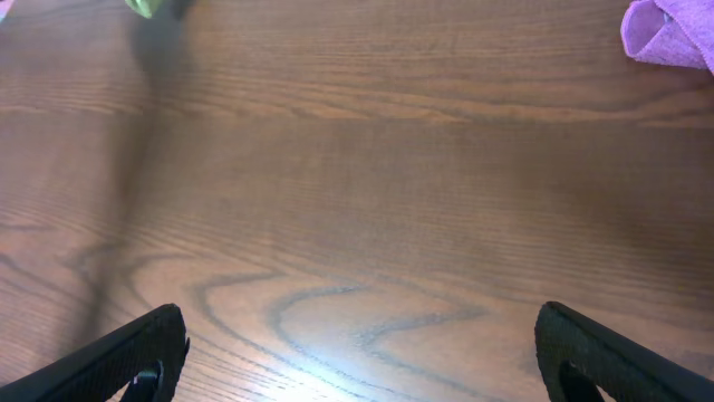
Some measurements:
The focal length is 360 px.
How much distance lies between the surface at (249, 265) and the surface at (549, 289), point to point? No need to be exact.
0.28 m
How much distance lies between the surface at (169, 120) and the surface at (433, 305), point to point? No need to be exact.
0.42 m
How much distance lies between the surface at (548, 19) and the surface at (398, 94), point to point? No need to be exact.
0.17 m
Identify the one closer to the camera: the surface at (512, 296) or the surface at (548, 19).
the surface at (512, 296)
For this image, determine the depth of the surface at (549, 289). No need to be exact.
0.29 m
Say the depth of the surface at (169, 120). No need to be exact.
0.49 m
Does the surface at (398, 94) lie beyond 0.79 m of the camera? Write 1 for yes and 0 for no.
0
